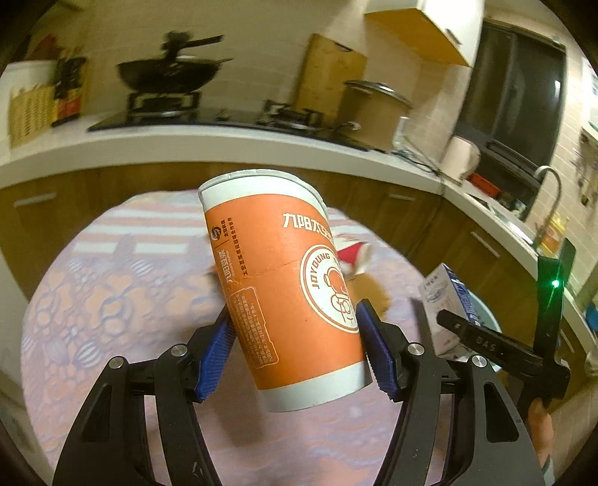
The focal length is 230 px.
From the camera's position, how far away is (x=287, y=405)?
0.08 metres

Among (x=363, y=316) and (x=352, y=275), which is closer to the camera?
(x=363, y=316)

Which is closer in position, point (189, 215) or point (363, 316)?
point (363, 316)

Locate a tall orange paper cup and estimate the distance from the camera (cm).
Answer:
[284, 284], 8.8 cm

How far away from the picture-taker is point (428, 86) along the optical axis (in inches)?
37.65

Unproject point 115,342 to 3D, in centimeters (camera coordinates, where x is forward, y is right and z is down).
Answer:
(14.6, -16.7, 8.6)

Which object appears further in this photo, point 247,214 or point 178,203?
point 178,203

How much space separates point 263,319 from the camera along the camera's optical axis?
86 mm

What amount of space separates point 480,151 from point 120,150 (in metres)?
1.67

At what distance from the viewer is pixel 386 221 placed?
0.74 meters

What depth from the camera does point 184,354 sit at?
6.9cm

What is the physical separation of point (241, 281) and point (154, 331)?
0.495ft

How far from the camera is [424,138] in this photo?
1.08 meters

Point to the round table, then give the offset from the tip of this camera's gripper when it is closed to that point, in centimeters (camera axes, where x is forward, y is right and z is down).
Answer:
(112, 284), offset (5.6, -20.2, 0.5)

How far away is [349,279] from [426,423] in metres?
0.24

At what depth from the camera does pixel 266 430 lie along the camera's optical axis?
0.14 meters

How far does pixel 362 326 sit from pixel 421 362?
1.45 inches

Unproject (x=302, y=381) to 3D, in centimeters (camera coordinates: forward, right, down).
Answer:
(7.8, 0.1, 5.1)

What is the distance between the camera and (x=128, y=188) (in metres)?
0.33
